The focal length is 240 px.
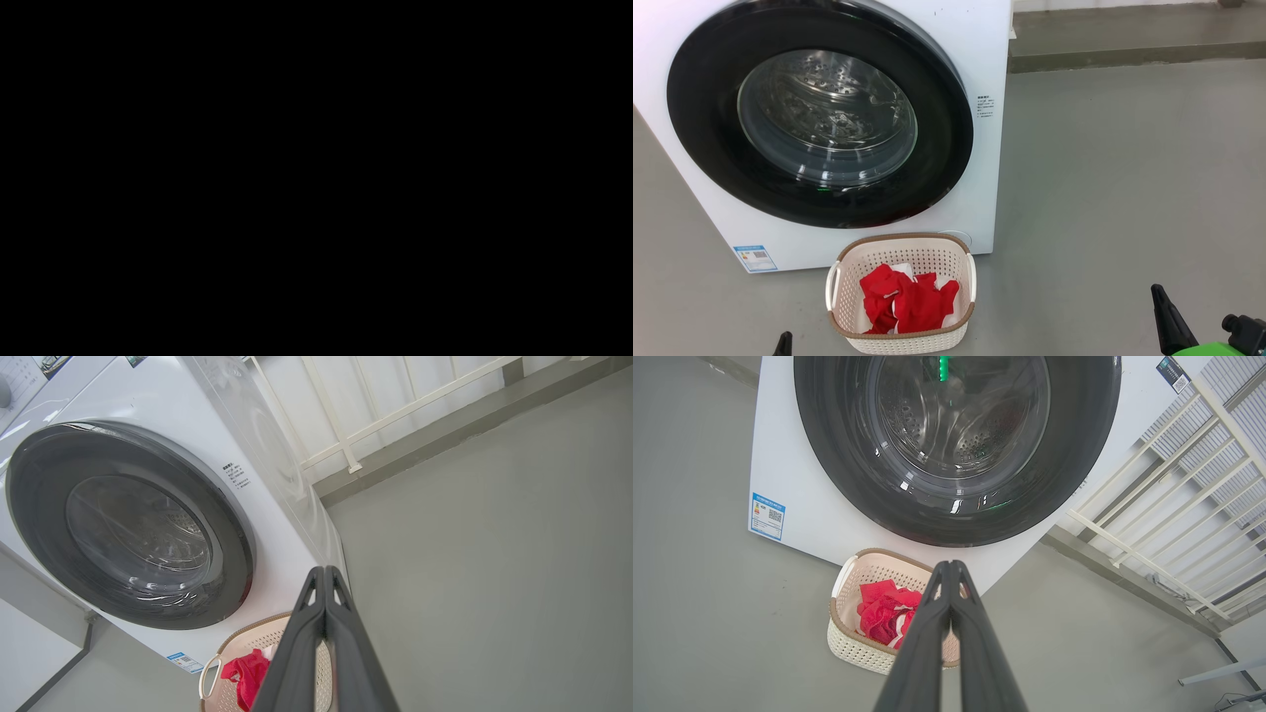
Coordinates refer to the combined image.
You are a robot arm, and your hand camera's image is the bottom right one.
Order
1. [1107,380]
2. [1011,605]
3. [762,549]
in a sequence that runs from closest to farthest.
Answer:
[1107,380]
[762,549]
[1011,605]

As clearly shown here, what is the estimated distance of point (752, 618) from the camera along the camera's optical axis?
420mm

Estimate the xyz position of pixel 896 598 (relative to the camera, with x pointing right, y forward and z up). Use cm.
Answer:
(-10.5, 45.9, -10.2)

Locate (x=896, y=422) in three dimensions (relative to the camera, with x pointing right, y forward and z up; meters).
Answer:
(-0.094, 0.420, 0.217)

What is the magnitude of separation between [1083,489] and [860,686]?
0.56 metres

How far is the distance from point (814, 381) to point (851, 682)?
511 millimetres

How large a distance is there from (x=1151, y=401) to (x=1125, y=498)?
4.169 ft

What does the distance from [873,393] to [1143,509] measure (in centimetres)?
167.2

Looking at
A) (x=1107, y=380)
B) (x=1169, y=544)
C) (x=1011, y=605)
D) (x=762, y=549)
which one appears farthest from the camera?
(x=1169, y=544)

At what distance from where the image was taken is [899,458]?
0.45m

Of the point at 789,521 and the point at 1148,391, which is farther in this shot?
the point at 789,521

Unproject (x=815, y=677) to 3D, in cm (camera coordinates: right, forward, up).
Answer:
(-24.1, 42.0, -23.8)

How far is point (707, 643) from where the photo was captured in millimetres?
360

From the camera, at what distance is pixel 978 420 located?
434 millimetres

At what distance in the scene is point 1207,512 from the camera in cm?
138.4

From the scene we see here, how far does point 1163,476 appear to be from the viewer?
4.297 ft

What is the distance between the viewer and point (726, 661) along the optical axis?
14.20 inches

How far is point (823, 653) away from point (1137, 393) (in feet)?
2.26

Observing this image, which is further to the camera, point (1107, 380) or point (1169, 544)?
point (1169, 544)

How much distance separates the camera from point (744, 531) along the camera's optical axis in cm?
50.4

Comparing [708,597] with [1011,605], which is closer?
[708,597]

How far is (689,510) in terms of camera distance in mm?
459

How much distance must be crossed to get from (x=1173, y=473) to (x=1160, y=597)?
908 millimetres
